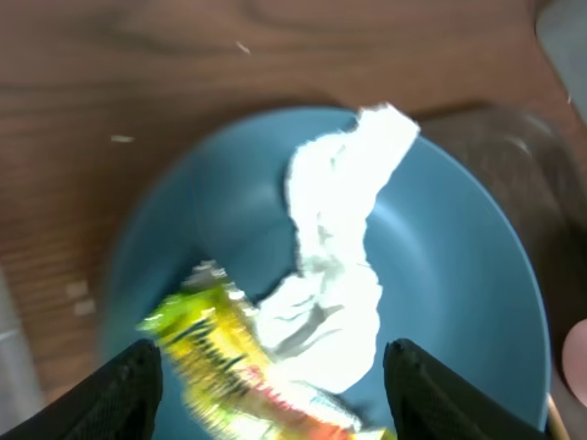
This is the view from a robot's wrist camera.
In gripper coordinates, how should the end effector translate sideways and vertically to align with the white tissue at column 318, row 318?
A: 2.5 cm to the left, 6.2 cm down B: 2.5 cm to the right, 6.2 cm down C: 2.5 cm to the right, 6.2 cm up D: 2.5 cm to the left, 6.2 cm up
B: 2.5 cm to the right, 6.2 cm down
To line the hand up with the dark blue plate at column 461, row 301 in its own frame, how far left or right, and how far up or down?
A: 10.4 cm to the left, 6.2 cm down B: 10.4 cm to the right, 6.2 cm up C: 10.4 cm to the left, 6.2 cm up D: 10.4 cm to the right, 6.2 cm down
D: 10.4 cm to the right, 6.2 cm down
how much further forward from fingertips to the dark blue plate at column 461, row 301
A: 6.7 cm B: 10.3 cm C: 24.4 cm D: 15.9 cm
B: 10.3 cm
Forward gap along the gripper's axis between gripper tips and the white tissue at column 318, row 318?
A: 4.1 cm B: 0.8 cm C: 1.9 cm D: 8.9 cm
D: 8.9 cm
